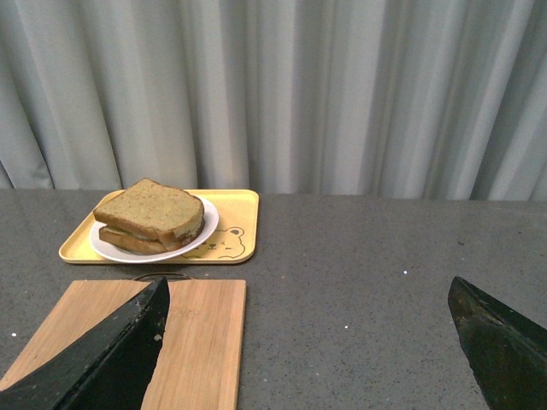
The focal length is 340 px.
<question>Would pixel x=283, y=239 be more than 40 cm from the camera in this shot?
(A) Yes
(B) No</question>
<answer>A</answer>
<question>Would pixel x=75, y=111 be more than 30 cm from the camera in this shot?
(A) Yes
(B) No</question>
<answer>A</answer>
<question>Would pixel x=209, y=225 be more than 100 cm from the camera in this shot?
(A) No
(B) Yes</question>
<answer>A</answer>
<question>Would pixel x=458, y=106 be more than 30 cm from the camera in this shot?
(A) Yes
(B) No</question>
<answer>A</answer>
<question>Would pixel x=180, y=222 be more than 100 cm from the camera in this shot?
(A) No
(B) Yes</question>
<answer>A</answer>
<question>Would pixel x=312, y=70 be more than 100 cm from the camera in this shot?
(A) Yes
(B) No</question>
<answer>B</answer>
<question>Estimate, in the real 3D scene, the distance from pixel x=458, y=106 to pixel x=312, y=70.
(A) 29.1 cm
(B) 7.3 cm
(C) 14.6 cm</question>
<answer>A</answer>
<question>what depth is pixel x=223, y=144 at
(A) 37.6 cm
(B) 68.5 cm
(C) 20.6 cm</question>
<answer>B</answer>
